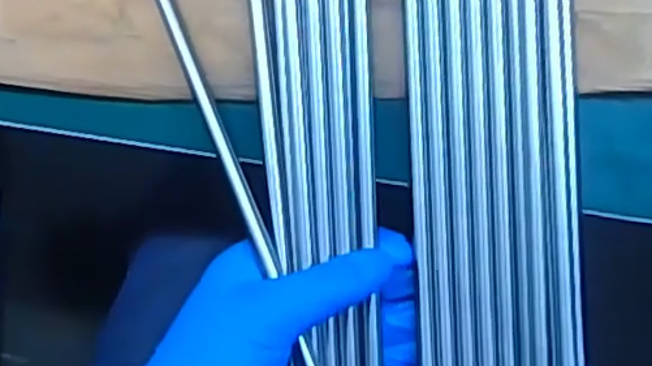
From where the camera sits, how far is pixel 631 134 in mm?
337

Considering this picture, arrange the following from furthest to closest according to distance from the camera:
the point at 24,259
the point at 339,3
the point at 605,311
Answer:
the point at 24,259
the point at 605,311
the point at 339,3

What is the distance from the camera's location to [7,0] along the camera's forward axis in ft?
1.104

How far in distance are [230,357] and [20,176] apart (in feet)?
2.941

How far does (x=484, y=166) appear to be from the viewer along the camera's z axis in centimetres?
32.7

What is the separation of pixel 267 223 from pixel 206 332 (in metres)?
0.052

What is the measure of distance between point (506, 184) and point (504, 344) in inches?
2.54

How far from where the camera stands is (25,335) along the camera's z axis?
3.679 ft

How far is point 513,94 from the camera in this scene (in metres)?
0.324

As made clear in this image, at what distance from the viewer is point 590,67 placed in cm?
32.6

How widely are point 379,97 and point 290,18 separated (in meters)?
0.049

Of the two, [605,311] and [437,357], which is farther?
[605,311]

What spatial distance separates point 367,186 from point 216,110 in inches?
2.71

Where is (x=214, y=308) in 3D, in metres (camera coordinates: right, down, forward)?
(-0.042, 0.046, 0.295)

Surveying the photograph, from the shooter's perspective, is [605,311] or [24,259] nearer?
[605,311]

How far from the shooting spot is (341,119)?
0.322m

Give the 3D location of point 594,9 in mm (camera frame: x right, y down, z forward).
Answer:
(105, -68, 324)

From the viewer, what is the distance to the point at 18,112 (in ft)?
1.097

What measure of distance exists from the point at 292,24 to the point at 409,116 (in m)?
0.061

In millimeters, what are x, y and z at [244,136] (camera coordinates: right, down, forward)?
(-34, -19, 326)

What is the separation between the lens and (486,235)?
328 millimetres

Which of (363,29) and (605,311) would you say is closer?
(363,29)

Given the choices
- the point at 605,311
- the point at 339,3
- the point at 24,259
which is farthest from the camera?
the point at 24,259
